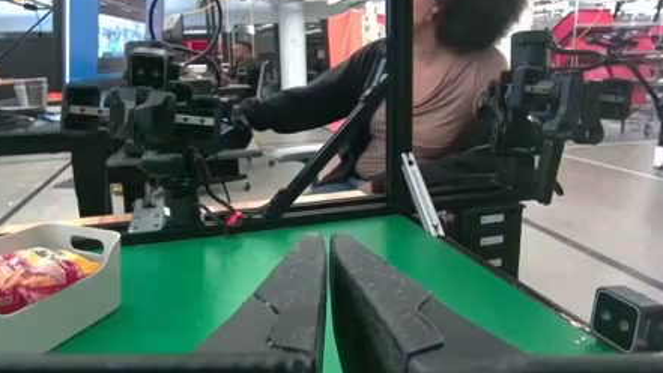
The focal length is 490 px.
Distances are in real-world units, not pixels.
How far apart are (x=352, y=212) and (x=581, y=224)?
291.4cm

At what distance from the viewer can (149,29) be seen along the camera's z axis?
1220 millimetres

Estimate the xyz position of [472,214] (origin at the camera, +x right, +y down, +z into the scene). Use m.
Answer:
(0.244, 0.048, 0.883)

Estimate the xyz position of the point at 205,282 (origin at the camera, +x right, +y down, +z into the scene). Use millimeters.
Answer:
(-157, 118, 595)

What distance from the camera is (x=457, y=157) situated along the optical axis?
976 millimetres

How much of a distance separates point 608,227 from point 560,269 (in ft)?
2.629

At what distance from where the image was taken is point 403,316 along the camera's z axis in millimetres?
70

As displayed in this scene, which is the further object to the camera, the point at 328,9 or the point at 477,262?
the point at 328,9

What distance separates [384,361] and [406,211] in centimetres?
77.1

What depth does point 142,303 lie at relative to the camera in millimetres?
539

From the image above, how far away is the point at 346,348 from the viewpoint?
0.088m

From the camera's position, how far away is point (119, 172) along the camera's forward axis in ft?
3.595

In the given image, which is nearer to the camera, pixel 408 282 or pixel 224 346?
pixel 224 346

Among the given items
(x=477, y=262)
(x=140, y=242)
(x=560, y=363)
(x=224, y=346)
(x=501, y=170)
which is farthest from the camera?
(x=501, y=170)

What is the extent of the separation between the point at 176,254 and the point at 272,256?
0.452 ft

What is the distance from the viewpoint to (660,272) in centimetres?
262.9

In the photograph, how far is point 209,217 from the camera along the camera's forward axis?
2.576ft

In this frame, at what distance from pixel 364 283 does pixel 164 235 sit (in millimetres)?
702

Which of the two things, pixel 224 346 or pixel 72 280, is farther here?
pixel 72 280

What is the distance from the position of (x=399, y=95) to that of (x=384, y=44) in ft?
0.289

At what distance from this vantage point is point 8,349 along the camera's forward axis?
40.3 centimetres

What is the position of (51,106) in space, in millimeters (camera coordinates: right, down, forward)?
(-741, -213, 1213)

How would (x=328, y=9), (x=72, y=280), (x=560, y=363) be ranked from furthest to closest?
(x=328, y=9) > (x=72, y=280) > (x=560, y=363)
